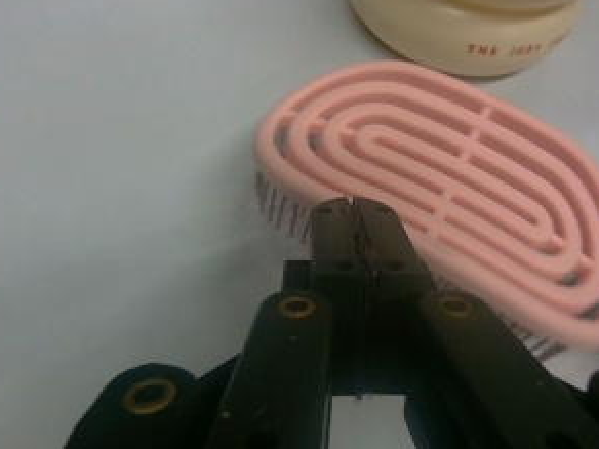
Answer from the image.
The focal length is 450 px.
Operator: Work out how far the pink hairbrush at (448, 193) is from the camera's viewpoint. (Unit: cm) Digits only.
Robot: 11.1
Operator: Camera distance of the point at (27, 150)? (Unit: cm) Digits only.
Robot: 15.5
Operator: Is the point at (561, 121) nearer the camera than the point at (398, 169) is? Answer yes or no.
Robot: No
Operator: Measured from the camera, is the point at (388, 85) farther than the point at (169, 87)? Answer yes or no.
Robot: No
Operator: How far is the point at (565, 255) from where the picture was taken? (Unit: cm) Digits only.
Robot: 10.8
Operator: Tell me how far into the scene the point at (56, 232) sits, measured from the camera. (Unit: cm) Digits only.
Robot: 14.2
